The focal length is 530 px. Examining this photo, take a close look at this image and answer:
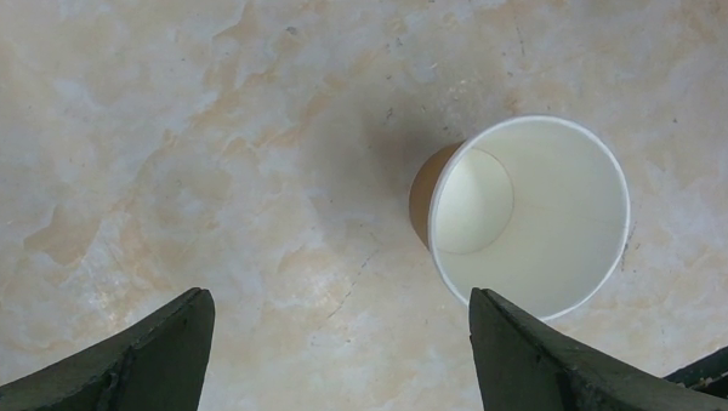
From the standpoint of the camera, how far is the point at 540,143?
0.813 ft

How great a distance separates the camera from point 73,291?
28.0cm

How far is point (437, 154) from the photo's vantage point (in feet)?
0.963

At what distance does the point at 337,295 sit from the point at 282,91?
12.0cm

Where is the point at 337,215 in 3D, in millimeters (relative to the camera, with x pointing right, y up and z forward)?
(-15, -6, 300)

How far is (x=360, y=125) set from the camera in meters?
0.296

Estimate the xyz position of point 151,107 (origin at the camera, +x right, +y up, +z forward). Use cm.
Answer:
(-11.3, 5.2, 27.6)

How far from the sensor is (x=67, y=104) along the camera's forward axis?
0.269 metres

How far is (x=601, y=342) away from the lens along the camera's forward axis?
0.338 meters

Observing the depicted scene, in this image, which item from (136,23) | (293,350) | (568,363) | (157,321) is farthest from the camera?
(293,350)

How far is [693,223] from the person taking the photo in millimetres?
338

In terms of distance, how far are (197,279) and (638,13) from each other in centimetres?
29.7

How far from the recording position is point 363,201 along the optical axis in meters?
0.301

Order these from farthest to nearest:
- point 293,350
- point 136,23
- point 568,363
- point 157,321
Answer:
point 293,350 > point 136,23 > point 157,321 > point 568,363

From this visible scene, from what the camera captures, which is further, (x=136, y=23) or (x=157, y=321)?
(x=136, y=23)

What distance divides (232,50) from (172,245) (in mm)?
111

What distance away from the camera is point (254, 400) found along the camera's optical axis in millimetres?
304

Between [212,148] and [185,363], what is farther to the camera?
[212,148]

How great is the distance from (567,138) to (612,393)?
168 mm

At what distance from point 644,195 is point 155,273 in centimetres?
29.6

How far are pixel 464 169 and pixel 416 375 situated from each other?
0.129 metres

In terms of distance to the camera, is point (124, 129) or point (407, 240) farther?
point (407, 240)

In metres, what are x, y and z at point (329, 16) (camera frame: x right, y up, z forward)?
(-0.019, 0.101, 0.287)
